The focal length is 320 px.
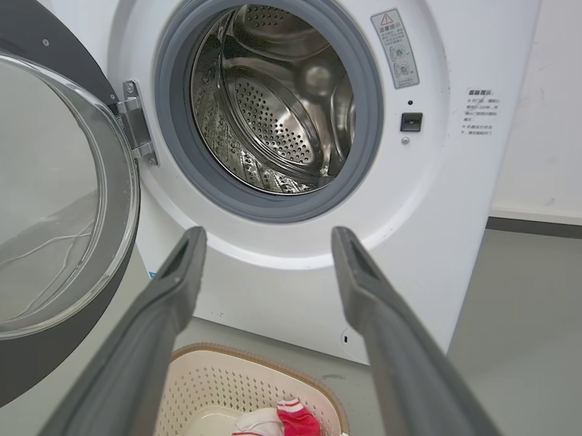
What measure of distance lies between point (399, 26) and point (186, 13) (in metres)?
0.266

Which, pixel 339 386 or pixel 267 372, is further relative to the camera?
pixel 339 386

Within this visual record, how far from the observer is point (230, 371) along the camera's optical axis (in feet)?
1.727

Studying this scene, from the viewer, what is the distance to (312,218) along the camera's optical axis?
0.501m

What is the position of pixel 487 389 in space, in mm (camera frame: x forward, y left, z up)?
(591, -355, -311)

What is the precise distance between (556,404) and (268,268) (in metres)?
0.554

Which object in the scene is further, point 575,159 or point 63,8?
point 575,159

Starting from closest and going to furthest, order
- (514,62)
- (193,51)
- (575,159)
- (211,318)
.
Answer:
(514,62), (193,51), (211,318), (575,159)

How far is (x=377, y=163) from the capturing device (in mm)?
424

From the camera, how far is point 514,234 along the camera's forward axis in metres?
0.985

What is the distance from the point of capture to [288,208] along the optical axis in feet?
1.657

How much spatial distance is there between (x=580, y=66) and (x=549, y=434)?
0.768 m

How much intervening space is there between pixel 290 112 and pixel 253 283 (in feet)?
1.491

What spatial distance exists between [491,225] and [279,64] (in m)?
0.776

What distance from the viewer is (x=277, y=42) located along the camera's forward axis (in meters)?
0.738

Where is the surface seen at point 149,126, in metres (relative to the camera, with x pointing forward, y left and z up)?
(0.507, 0.236, 0.152)

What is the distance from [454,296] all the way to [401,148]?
229mm

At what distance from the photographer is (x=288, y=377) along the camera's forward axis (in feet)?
1.578

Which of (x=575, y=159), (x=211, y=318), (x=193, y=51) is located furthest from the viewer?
(x=575, y=159)

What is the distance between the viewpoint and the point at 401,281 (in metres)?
0.483

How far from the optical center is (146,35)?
16.98 inches

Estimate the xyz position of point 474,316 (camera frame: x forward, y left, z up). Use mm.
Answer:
(736, -409, -220)
